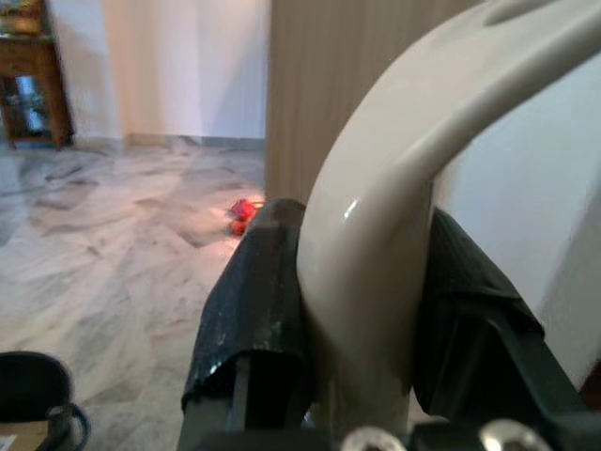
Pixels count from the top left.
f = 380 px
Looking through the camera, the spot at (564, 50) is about 60 millimeters away.
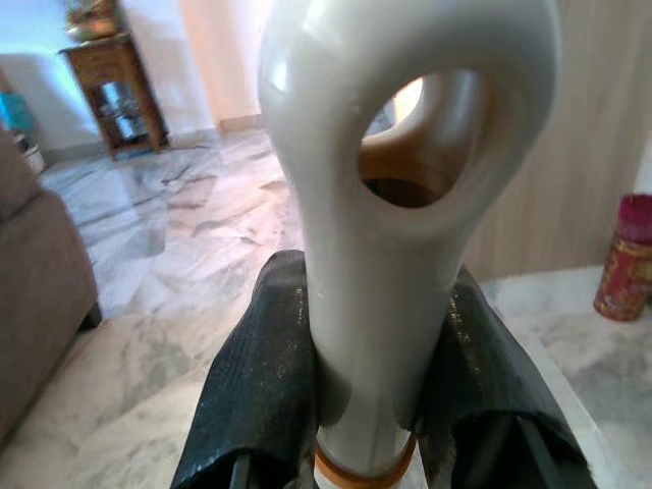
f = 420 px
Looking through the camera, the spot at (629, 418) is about 824 millimeters away.
